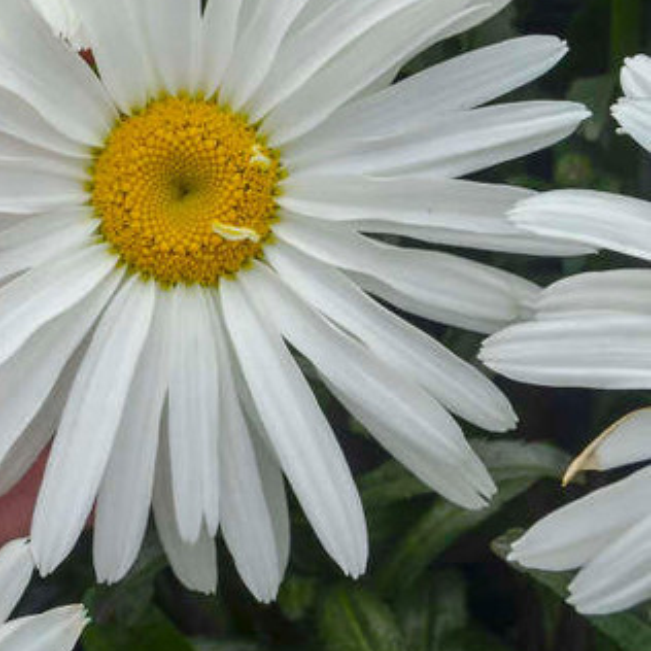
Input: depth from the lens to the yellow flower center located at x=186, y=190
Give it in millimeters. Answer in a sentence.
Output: From where the picture was taken, the yellow flower center located at x=186, y=190 is about 394 millimeters away.
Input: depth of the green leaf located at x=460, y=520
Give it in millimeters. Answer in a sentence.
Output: From where the picture was taken, the green leaf located at x=460, y=520 is about 422 millimeters away.
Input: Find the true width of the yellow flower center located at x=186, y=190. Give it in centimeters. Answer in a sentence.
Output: A grasp on the yellow flower center located at x=186, y=190 requires a jaw opening of about 2.9 centimeters.
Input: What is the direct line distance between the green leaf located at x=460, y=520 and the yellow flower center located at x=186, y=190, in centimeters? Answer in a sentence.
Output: A straight line from the green leaf located at x=460, y=520 to the yellow flower center located at x=186, y=190 would be 7.8 centimeters long.
